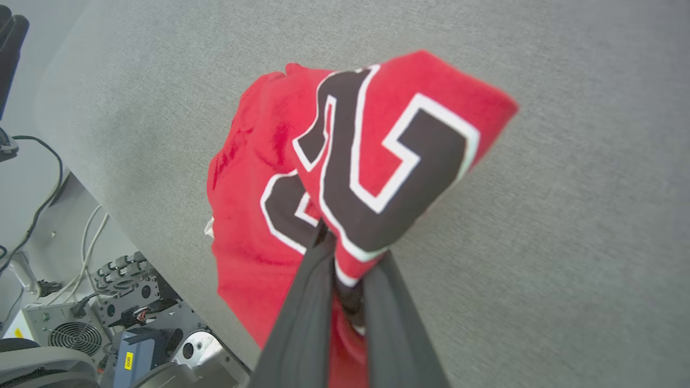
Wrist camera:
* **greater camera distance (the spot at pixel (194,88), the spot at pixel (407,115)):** the spot at pixel (194,88)
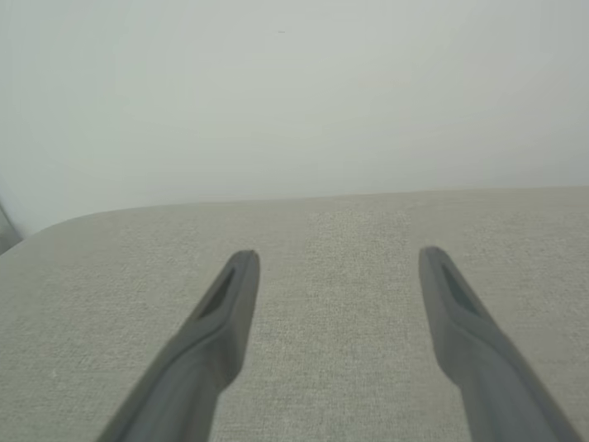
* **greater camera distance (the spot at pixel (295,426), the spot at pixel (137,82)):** the spot at pixel (137,82)
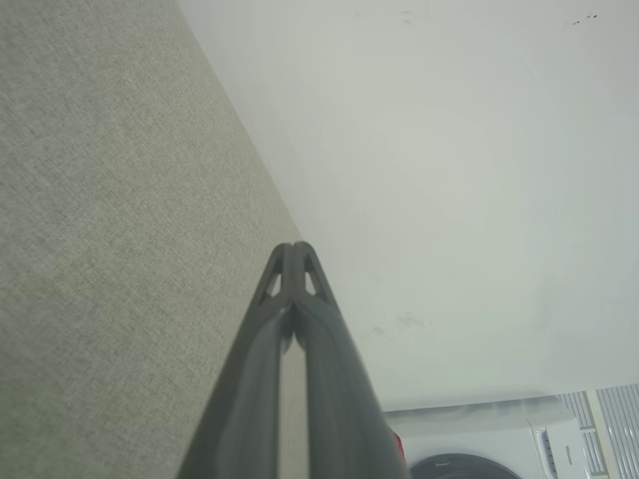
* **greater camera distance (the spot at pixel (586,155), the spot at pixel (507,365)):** the spot at pixel (507,365)
